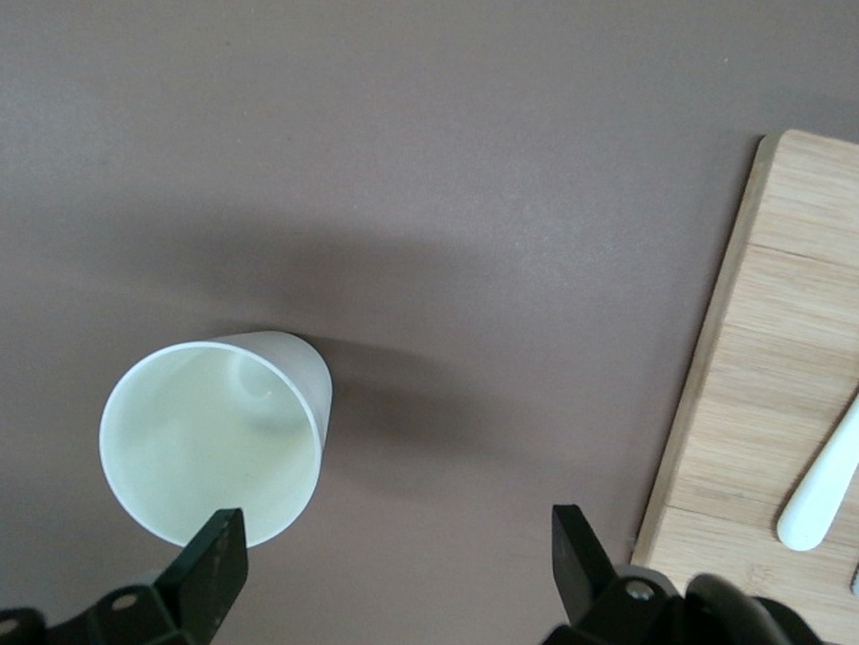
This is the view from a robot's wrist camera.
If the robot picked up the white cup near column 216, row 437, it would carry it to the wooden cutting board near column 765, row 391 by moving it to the right in the frame.
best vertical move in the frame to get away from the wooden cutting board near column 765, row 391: down
